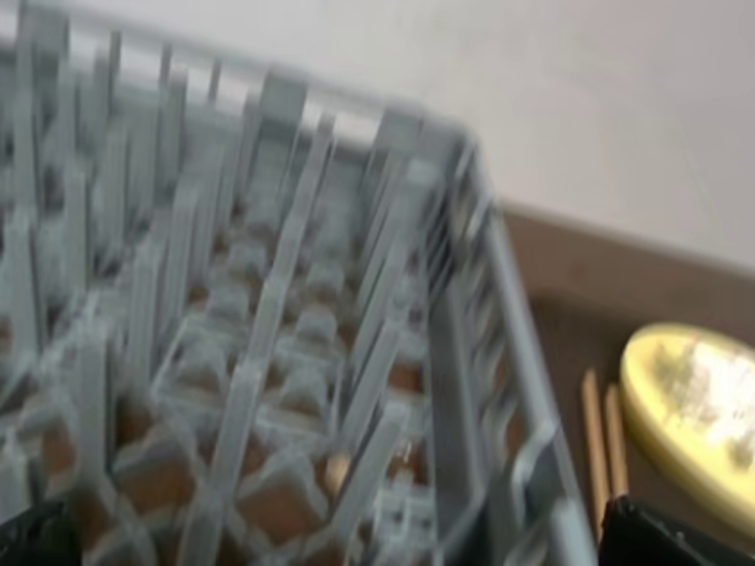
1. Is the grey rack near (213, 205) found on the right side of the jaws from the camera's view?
No.
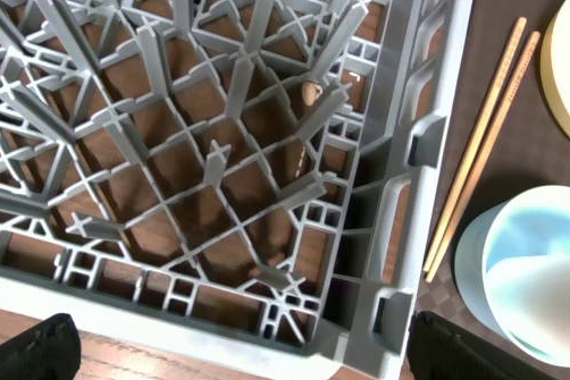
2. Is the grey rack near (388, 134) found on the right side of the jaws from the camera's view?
Yes.
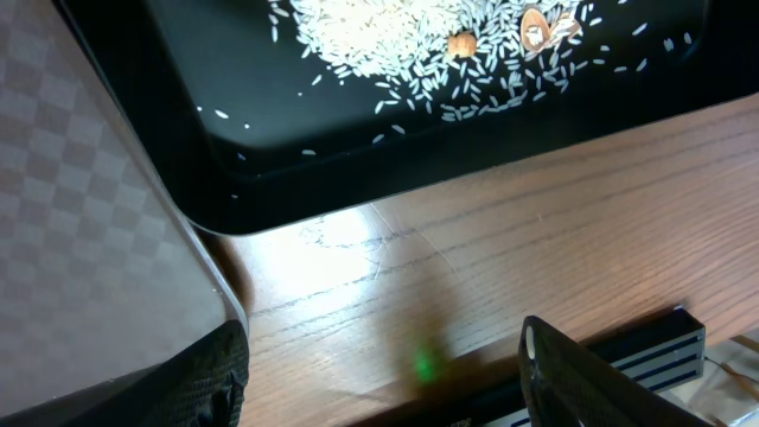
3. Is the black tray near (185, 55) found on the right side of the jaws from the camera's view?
No.
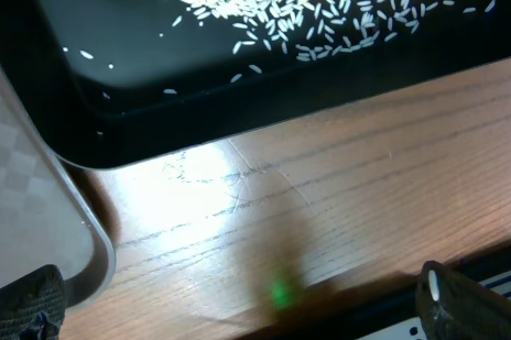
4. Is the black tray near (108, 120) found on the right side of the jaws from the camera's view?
No.
